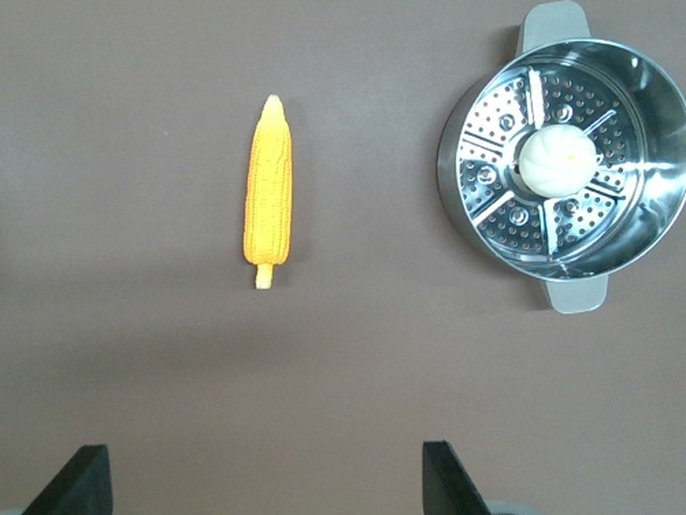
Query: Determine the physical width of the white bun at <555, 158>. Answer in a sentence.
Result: I'd estimate 78 mm.
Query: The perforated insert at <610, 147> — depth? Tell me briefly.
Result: Approximately 580 mm.
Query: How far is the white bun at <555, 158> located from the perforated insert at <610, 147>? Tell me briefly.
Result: Estimated: 86 mm.
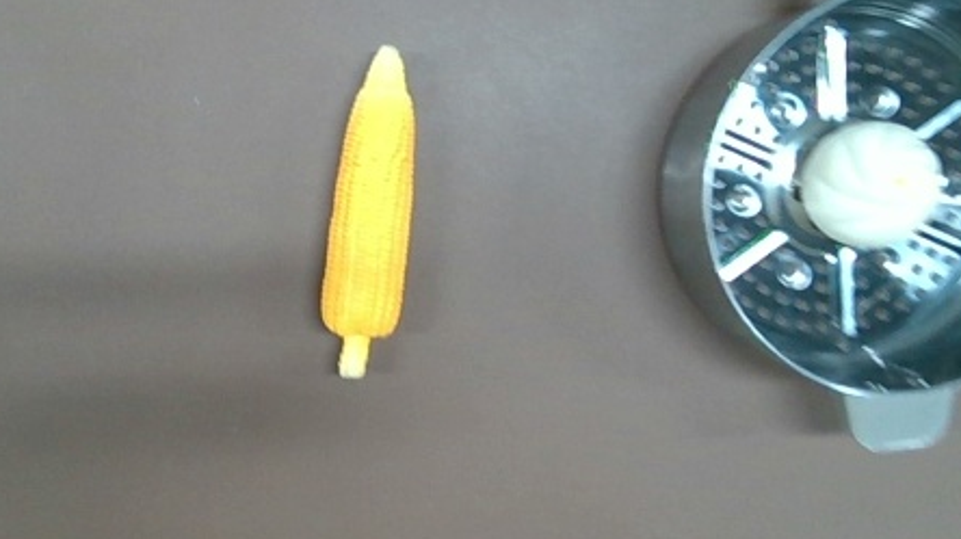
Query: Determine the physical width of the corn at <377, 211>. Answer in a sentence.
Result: I'd estimate 49 mm.
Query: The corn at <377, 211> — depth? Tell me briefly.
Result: Approximately 500 mm.
